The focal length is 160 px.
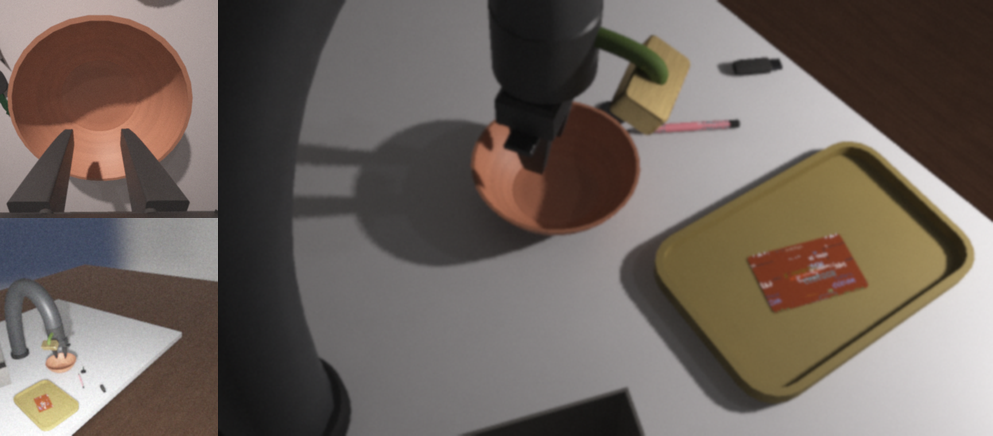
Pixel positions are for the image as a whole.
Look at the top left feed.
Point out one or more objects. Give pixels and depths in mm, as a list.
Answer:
- bowl [100,92]: 155 mm

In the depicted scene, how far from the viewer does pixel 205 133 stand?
185 millimetres

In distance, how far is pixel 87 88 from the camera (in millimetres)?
153

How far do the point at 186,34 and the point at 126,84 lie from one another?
63 millimetres

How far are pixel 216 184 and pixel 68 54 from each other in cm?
23.9

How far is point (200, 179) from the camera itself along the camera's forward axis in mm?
216

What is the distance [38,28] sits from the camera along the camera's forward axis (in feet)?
0.432

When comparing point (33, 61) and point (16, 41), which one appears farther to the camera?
point (16, 41)

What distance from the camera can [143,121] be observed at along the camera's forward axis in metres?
0.161

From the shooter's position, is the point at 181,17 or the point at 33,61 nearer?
the point at 33,61

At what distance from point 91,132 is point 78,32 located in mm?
100

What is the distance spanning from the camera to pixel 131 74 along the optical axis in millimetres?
147

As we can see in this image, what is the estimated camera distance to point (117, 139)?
170mm

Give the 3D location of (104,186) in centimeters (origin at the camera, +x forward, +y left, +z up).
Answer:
(21.9, 0.6, -10.5)

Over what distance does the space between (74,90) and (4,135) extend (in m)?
0.102

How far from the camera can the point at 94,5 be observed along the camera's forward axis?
0.416 feet

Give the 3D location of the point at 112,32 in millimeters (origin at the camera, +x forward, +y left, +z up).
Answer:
(110, -2, 51)
